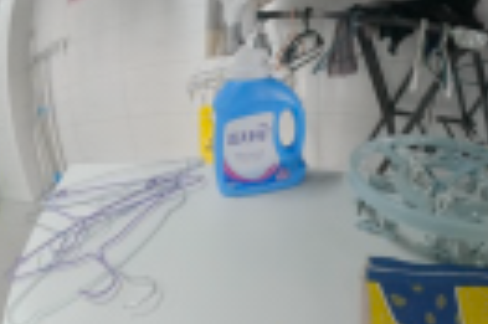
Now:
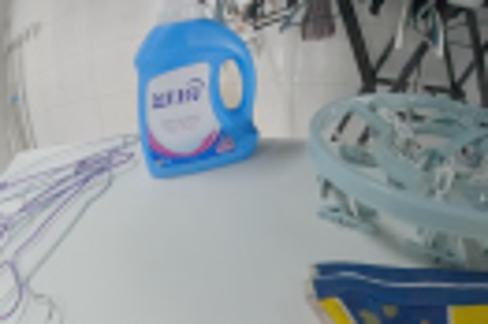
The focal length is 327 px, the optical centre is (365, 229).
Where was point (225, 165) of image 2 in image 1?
[282, 189]
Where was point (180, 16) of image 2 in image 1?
[251, 75]
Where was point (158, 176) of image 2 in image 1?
[228, 196]
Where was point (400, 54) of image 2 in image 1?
[415, 93]
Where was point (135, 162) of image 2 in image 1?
[205, 183]
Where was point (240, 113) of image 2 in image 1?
[293, 150]
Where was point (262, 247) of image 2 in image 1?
[318, 247]
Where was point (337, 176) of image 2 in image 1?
[369, 199]
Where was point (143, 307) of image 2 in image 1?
[235, 283]
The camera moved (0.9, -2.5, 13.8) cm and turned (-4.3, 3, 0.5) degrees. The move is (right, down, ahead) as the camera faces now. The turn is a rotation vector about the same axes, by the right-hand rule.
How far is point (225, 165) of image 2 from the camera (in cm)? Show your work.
Match in image 1: (282, 189)
Lens distortion: too large to triangulate
Estimated depth ≈ 38.1 cm
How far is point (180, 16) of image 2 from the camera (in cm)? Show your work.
Match in image 1: (251, 75)
Lens distortion: too large to triangulate
Estimated depth ≈ 24.5 cm
